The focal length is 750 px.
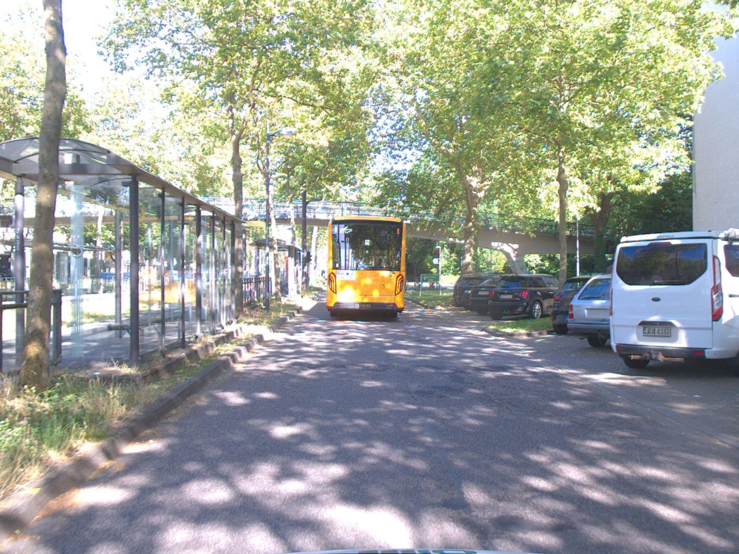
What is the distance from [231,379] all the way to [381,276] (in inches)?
509

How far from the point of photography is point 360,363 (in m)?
13.1

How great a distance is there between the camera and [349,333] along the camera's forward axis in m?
19.8

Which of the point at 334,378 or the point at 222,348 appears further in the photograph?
the point at 222,348

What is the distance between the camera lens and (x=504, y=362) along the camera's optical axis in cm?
1323

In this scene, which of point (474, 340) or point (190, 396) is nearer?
point (190, 396)

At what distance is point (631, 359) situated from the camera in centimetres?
1205

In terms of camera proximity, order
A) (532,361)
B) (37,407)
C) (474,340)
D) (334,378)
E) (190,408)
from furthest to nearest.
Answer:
(474,340), (532,361), (334,378), (190,408), (37,407)

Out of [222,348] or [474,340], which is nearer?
[222,348]

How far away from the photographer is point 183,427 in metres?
7.47

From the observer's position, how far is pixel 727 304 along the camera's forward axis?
1043 centimetres

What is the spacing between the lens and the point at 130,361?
10.1 m

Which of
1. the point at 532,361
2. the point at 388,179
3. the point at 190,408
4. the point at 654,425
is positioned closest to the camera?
the point at 654,425

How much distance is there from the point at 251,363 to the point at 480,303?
15664 mm

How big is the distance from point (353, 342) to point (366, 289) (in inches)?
263

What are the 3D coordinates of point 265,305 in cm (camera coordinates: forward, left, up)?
(2955, 412, -109)

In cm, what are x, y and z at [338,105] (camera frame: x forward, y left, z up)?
(2145, 88, 470)

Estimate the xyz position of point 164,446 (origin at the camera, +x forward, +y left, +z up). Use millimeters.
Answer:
(6631, 1818, -1428)

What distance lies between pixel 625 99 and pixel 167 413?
17.4 meters

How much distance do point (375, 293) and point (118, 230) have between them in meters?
11.2

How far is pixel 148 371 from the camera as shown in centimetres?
945

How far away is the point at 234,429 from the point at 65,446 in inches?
78.8

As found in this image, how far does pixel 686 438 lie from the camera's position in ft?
23.5
